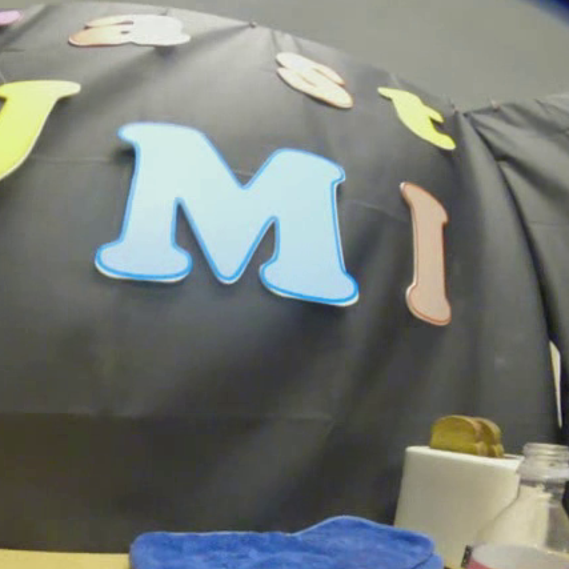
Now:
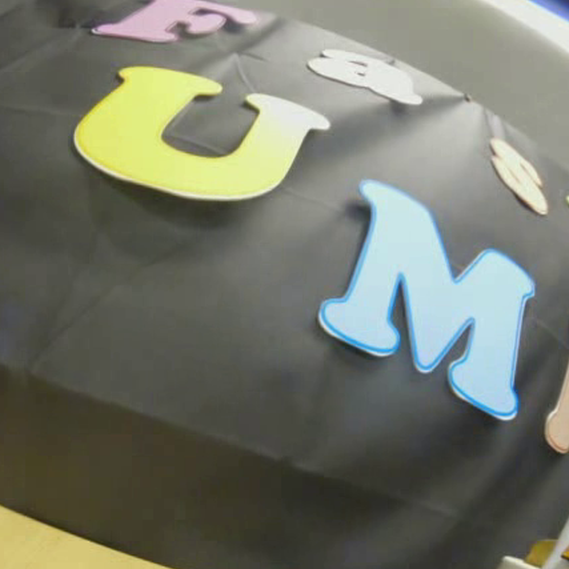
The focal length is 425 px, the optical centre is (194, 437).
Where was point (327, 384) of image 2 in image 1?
[126, 326]
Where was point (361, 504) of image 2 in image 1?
[211, 435]
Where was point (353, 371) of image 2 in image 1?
[152, 305]
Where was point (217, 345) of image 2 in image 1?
[2, 325]
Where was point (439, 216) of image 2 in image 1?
[215, 134]
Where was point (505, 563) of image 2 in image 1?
[410, 454]
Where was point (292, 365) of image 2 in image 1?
[84, 320]
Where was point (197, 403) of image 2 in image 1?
[1, 385]
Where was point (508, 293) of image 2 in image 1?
[312, 184]
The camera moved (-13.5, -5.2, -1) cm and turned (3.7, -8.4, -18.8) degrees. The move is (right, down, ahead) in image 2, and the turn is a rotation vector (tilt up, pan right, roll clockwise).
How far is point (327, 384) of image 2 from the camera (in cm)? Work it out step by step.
In image 1: (126, 326)
Lens distortion: too large to triangulate
Depth by eye ≈ 52.9 cm
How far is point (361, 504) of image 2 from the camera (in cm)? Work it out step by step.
In image 1: (211, 435)
Lens distortion: too large to triangulate
Depth by eye ≈ 54.2 cm
